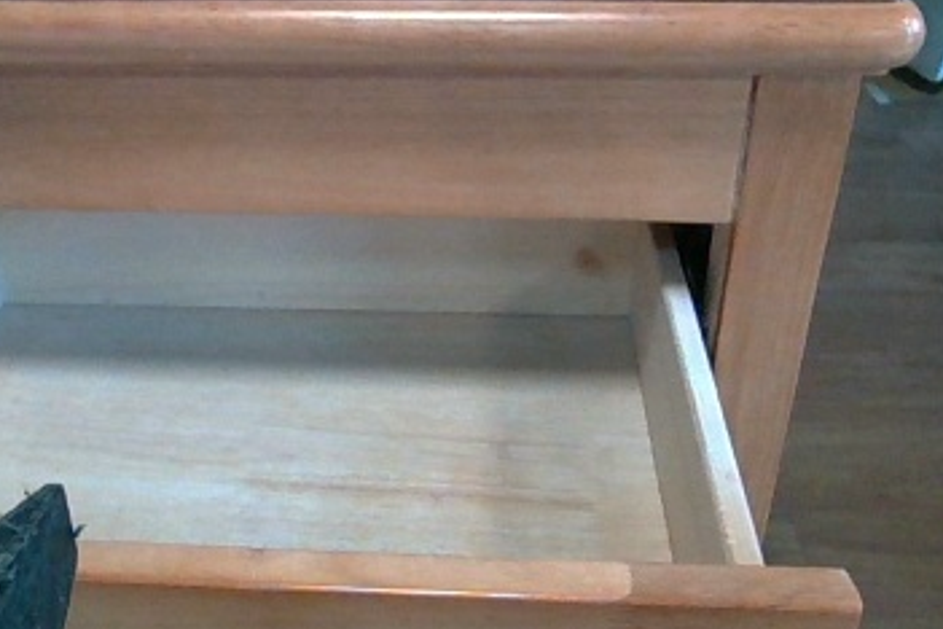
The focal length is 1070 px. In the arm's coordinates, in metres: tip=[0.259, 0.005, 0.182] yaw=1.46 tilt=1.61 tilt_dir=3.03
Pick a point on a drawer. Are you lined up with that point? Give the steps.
Drawer: at (280, 420)
Spot straight below the gripper: below the image
Gap right in the image ≈ -0.073 m
Gap up in the image ≈ 0.312 m
Image right, in the arm's axes = (cos(yaw), sin(yaw)) = (cos(1.46), sin(1.46)) = (0.111, 0.994)
Image up, in the arm's axes = (-sin(yaw), cos(yaw)) = (-0.994, 0.111)
Move = gap right · image right + gap up · image up = -0.073 · (0.111, 0.994) + 0.312 · (-0.994, 0.111) = (-0.318, -0.038) m
New position = tip + move = (0.259, 0.005) + (-0.318, -0.038) = (-0.059, -0.033) m
Distance to move = √((-0.318)² + (-0.038)²) = 0.320 m
Lined up (within 0.02 m)? 0.320 ≥ 0.02, so no
